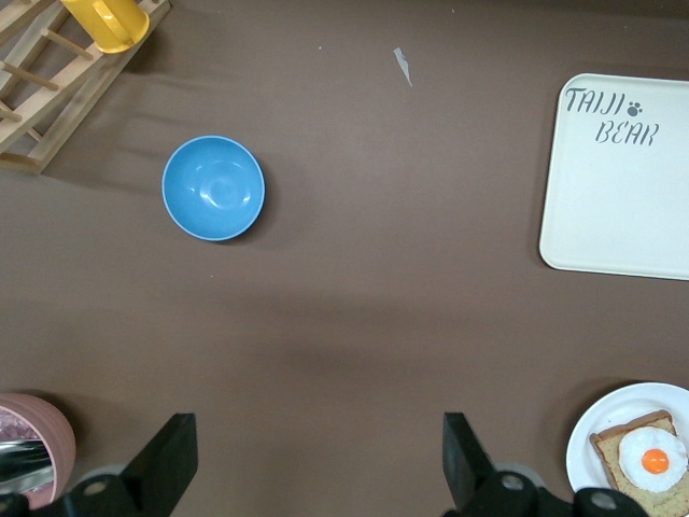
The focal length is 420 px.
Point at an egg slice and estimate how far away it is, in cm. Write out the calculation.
Location: (651, 452)
Opposite edges: (653, 427), (653, 491)
Apparent span = 491 - 427 = 64 px
Physical span ≈ 9.1 cm
Distance from the camera = focal length · physical span / apparent span = 420 · 9.1 / 64 = 59.7 cm
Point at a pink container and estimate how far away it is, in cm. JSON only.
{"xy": [41, 415], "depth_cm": 57.6}
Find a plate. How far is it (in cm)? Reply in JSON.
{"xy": [628, 403], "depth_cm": 59.1}
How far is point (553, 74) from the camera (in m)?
0.561
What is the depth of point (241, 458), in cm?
63.2
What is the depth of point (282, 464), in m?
0.632
